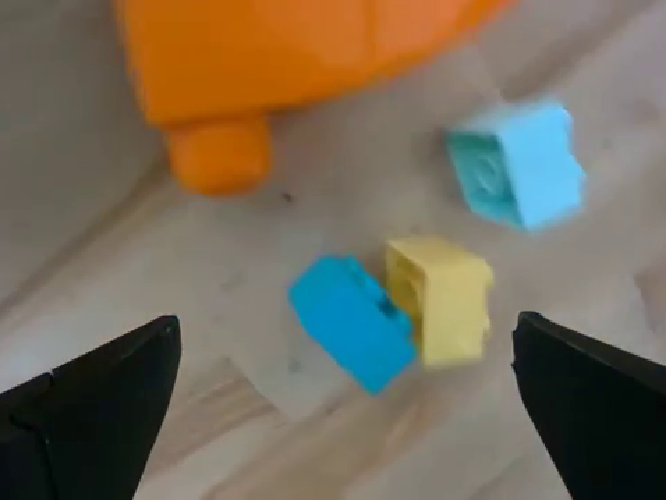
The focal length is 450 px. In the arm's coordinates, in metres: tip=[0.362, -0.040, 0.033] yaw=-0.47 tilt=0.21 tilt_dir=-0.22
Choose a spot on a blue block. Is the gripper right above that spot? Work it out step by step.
Blue block: at (351, 322)
Going straight down, the gripper lands at: (327, 304)
Offset right in the image ~ 0.006 m
Offset up in the image ~ -0.006 m
Image right, in the arm's axes = (cos(yaw), sin(yaw)) = (cos(-0.47), sin(-0.47)) = (0.892, -0.453)
Image up, in the arm's axes = (-sin(yaw), cos(yaw)) = (0.453, 0.892)
Move = offset right * image right + offset up * image up = 0.006 * (0.892, -0.453) + (-0.006) * (0.453, 0.892) = (0.003, -0.008) m
Target = tip + move = (0.362, -0.040) + (0.003, -0.008) = (0.365, -0.048) m
Distance to move = sqrt(0.003**2 + (-0.008)**2) = 0.009 m
Lined up (within 0.02 m)? 0.009 < 0.02, so yes
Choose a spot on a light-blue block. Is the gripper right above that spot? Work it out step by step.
Light-blue block: at (516, 163)
Going straight down, the gripper lands at: (327, 304)
Offset right in the image ~ 0.052 m
Offset up in the image ~ 0.037 m
Image right, in the arm's axes = (cos(yaw), sin(yaw)) = (cos(-0.47), sin(-0.47)) = (0.892, -0.453)
Image up, in the arm's axes = (-sin(yaw), cos(yaw)) = (0.453, 0.892)
Move = offset right * image right + offset up * image up = 0.052 * (0.892, -0.453) + 0.037 * (0.453, 0.892) = (0.063, 0.009) m
Target = tip + move = (0.362, -0.040) + (0.063, 0.009) = (0.425, -0.031) m
Distance to move = sqrt(0.063**2 + 0.009**2) = 0.064 m
Lined up (within 0.02 m)? 0.064 >= 0.02, so no
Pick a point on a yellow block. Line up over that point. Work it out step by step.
Yellow block: at (439, 300)
Going straight down, the gripper lands at: (327, 304)
Offset right in the image ~ 0.033 m
Offset up in the image ~ -0.001 m
Image right, in the arm's axes = (cos(yaw), sin(yaw)) = (cos(-0.47), sin(-0.47)) = (0.892, -0.453)
Image up, in the arm's axes = (-sin(yaw), cos(yaw)) = (0.453, 0.892)
Move = offset right * image right + offset up * image up = 0.033 * (0.892, -0.453) + (-0.001) * (0.453, 0.892) = (0.029, -0.016) m
Target = tip + move = (0.362, -0.040) + (0.029, -0.016) = (0.391, -0.056) m
Distance to move = sqrt(0.029**2 + (-0.016)**2) = 0.033 m
Lined up before the move (within 0.02 m)? 0.033 >= 0.02, so no
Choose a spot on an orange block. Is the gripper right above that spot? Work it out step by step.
Orange block: at (270, 55)
Going straight down, the gripper lands at: (327, 304)
Offset right in the image ~ -0.014 m
Offset up in the image ~ 0.063 m
Image right, in the arm's axes = (cos(yaw), sin(yaw)) = (cos(-0.47), sin(-0.47)) = (0.892, -0.453)
Image up, in the arm's axes = (-sin(yaw), cos(yaw)) = (0.453, 0.892)
Move = offset right * image right + offset up * image up = -0.014 * (0.892, -0.453) + 0.063 * (0.453, 0.892) = (0.016, 0.063) m
Target = tip + move = (0.362, -0.040) + (0.016, 0.063) = (0.378, 0.023) m
Distance to move = sqrt(0.016**2 + 0.063**2) = 0.065 m
Lined up (within 0.02 m)? 0.065 >= 0.02, so no
